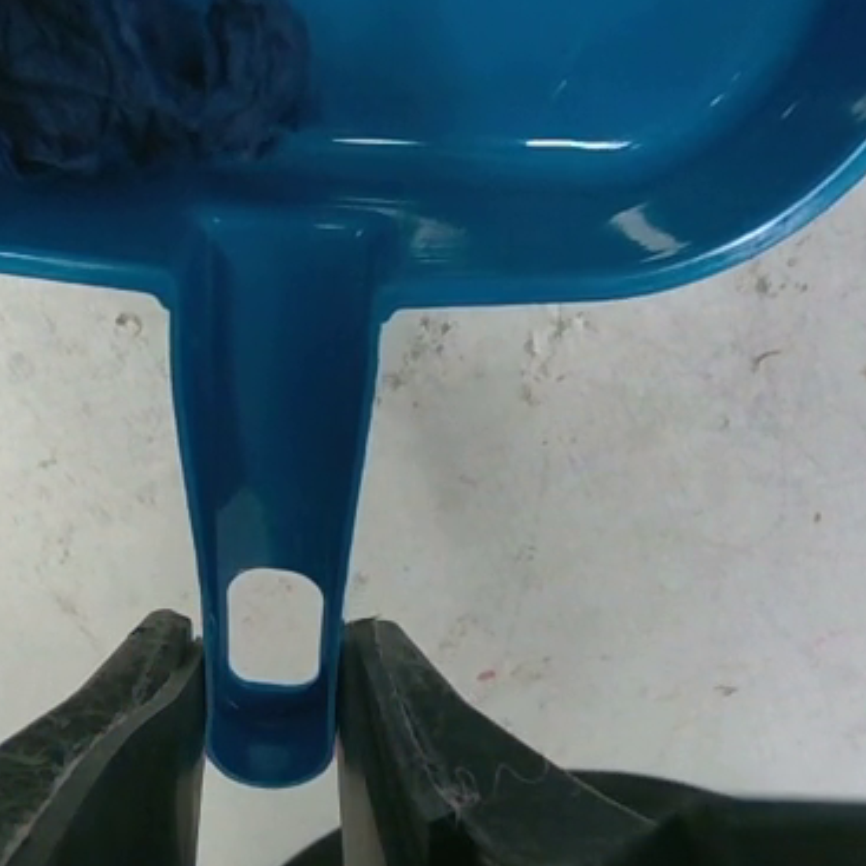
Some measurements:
The handle — how wide is it in reality, in cm? Use a full sentence. A gripper closing on the handle needs an opening of about 2.0 cm.
Give me the range from the camera to the dark blue scrap. Use cm. Use a full sentence. Measured from the camera, the dark blue scrap is 10.3 cm away.
What is the direct line distance between the blue dustpan at column 607, row 107 and the dark blue scrap at column 15, row 43, in cm? Use a full sentence. Measured point to point, the blue dustpan at column 607, row 107 and the dark blue scrap at column 15, row 43 are 6.2 cm apart.
